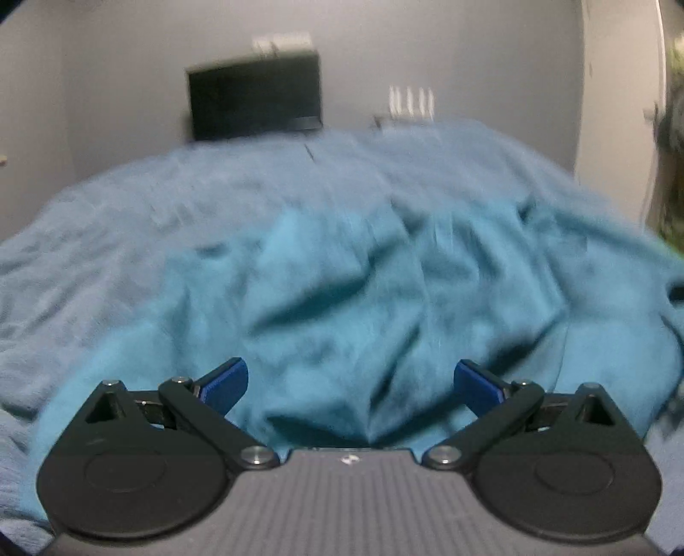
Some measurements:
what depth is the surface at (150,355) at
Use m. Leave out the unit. 0.21
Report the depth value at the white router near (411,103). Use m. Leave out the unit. 1.80
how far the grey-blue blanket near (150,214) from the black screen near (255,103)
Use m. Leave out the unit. 1.40
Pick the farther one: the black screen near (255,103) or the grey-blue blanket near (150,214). black screen
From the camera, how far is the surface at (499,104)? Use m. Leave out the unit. 1.82
